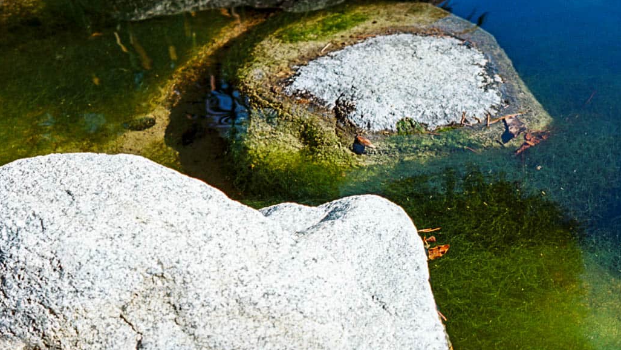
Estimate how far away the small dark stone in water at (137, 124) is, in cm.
429.3
